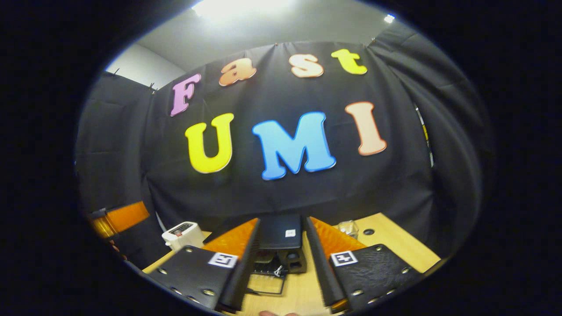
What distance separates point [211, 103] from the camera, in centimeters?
67.3 centimeters

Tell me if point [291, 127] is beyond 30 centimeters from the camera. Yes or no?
yes

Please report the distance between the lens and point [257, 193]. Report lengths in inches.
26.0 inches

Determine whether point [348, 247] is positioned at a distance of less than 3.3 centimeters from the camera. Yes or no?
no

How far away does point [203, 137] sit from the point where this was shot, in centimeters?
67.2 centimeters

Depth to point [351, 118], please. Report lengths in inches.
24.2 inches

